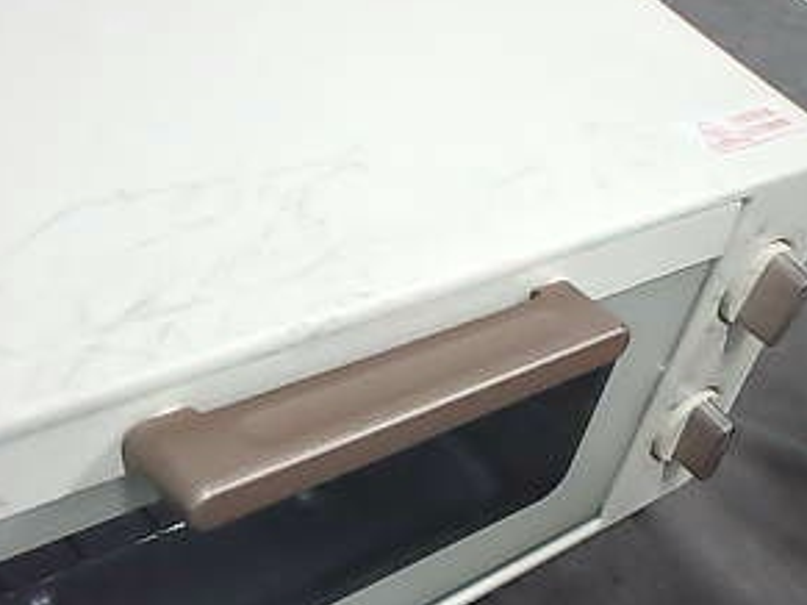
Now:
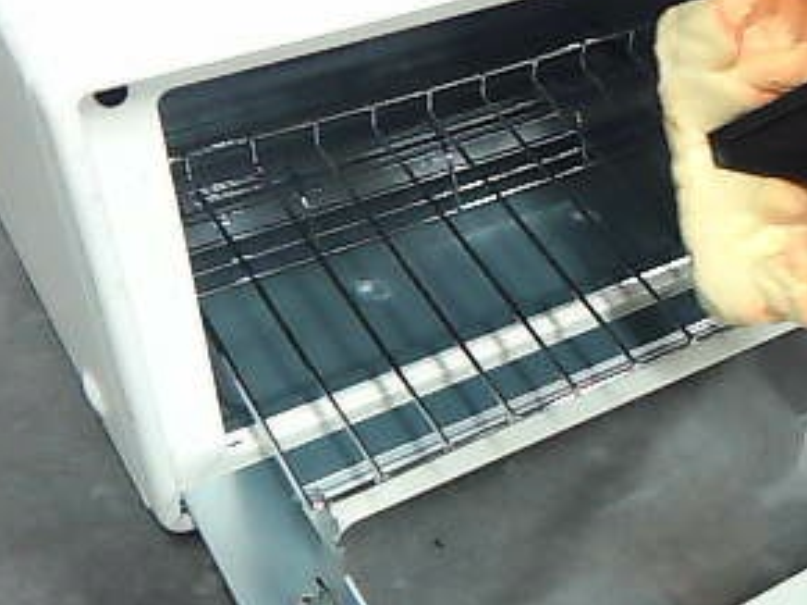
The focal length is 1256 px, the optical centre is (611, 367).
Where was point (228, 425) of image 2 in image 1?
out of view
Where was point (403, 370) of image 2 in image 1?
out of view
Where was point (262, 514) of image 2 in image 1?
out of view
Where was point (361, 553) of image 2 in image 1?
out of view
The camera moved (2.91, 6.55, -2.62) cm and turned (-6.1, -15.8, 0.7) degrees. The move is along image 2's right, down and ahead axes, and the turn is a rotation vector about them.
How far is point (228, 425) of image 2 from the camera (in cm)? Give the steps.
Match in image 1: out of view, so can't triangulate
Depth ≈ 40.2 cm
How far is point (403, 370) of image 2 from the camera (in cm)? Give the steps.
Match in image 1: out of view, so can't triangulate
Depth ≈ 43.8 cm
